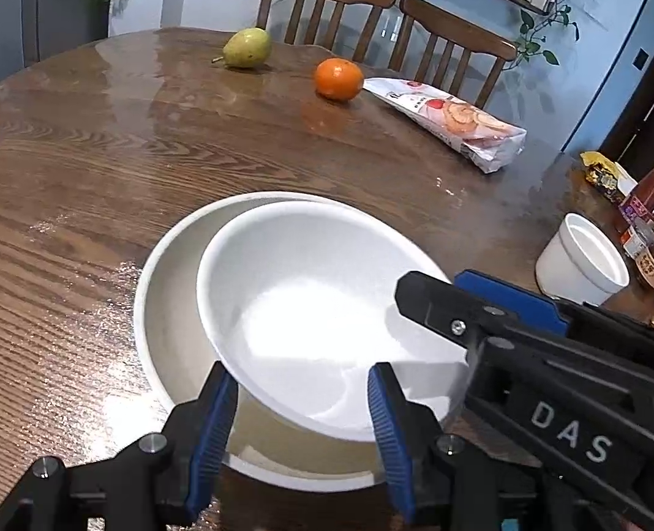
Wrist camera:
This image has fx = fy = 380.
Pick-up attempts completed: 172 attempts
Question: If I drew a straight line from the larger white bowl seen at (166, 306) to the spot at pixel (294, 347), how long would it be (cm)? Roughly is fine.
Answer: 6 centimetres

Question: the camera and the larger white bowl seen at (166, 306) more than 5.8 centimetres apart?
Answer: yes

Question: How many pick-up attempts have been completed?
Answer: 172 attempts

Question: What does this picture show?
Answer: It shows black and blue gripper parts near nested white bowls on a wooden table with fruit, a food package and a white cup.

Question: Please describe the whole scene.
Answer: Two white bowls, one resting inside the other, sit on a shiny brown wooden table, with black and blue gripper parts in the foreground. A green pear, an orange fruit, a printed food package and a white cup are also on the table. Wooden chairs stand behind it, and some colorful packages are at the right edge.

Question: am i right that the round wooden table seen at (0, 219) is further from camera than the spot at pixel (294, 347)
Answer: yes

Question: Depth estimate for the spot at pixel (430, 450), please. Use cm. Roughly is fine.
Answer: 8 centimetres

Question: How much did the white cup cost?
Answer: The photo can't show what the cup cost.

